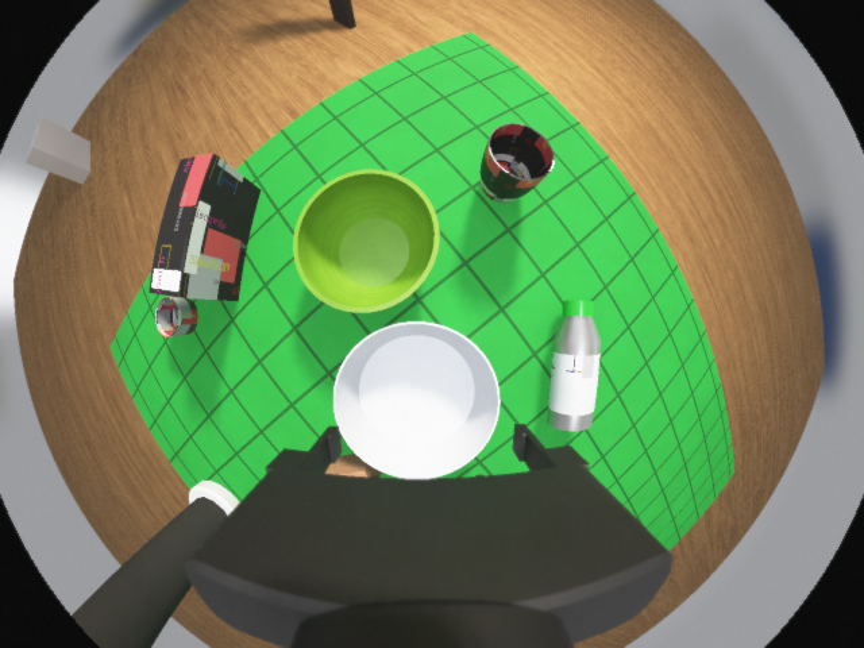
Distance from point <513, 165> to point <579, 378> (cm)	20cm
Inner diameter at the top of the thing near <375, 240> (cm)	10cm
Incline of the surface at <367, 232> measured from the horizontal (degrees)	0 deg
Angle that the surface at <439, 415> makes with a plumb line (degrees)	90 deg
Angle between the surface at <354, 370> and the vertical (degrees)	17 deg
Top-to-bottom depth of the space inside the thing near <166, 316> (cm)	3cm
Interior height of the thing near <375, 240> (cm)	5cm
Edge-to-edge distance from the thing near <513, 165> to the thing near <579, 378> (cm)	10cm
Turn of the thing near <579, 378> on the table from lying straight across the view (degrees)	89 deg
